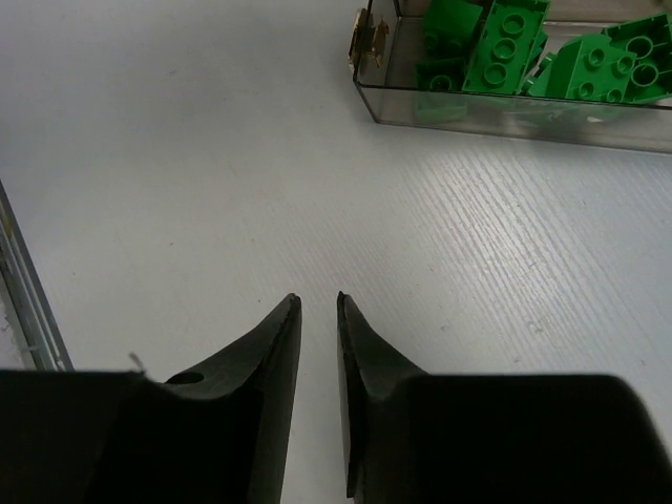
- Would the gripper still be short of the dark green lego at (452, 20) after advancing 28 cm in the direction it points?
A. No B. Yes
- A
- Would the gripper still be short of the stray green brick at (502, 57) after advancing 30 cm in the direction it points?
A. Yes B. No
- B
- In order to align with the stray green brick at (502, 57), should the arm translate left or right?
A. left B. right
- B
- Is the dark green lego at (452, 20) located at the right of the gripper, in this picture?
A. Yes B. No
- A
